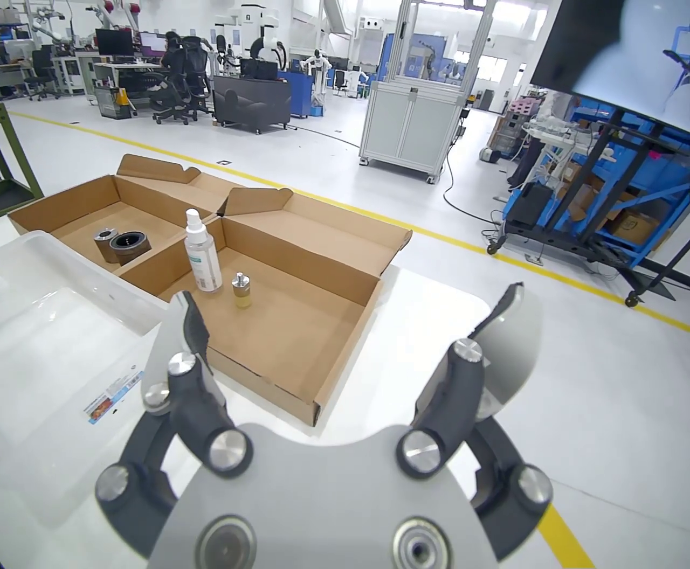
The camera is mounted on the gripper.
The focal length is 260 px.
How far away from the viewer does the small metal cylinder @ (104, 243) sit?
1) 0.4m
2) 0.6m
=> 1
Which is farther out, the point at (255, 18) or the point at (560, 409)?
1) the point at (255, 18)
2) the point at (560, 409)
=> 1
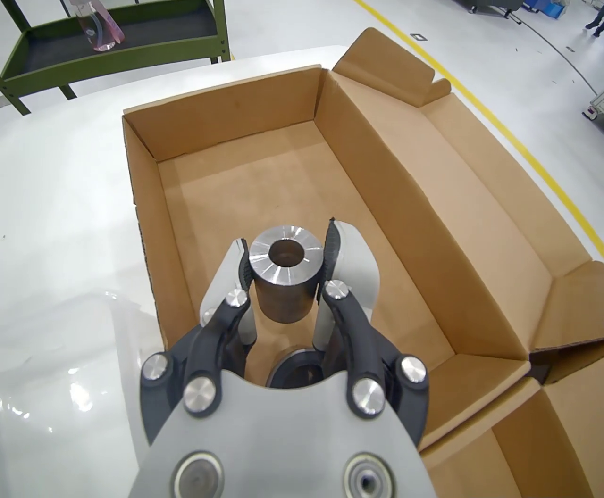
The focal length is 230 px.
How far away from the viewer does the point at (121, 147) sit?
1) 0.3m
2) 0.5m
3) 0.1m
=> 1
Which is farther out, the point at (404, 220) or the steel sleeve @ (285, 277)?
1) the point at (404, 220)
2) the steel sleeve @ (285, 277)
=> 1
